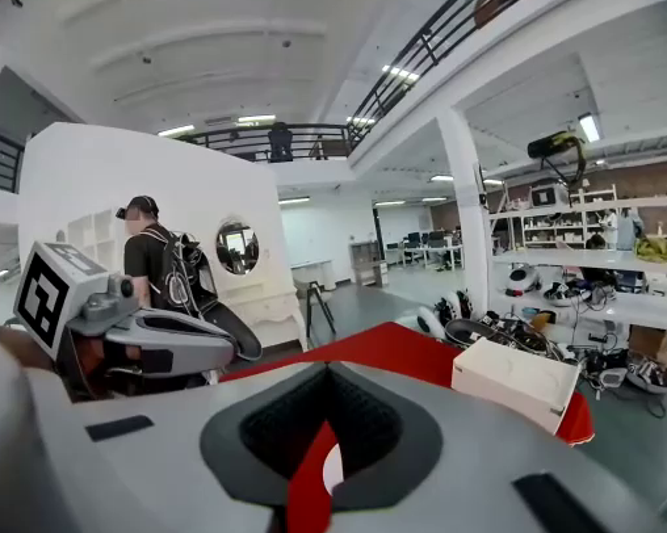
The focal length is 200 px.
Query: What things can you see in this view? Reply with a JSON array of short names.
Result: ["person", "round mirror", "white box", "red tabletop", "tripod", "shelves", "black-and-white marker", "railing", "ceiling lights", "gripper"]
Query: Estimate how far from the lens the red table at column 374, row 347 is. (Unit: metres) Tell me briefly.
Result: Depth: 0.65 meters.
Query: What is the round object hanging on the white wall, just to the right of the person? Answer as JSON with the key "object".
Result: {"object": "mirror"}
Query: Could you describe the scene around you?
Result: I'm in a large white indoor workspace with an upper level behind a dark railing. A person in a cap stands to the left near a round mirror, and cluttered shelves line the right side. My gripper is in the foreground, over a red surface.
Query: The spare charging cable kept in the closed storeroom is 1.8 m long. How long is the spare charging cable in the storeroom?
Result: The spare charging cable is 1.8 m long.
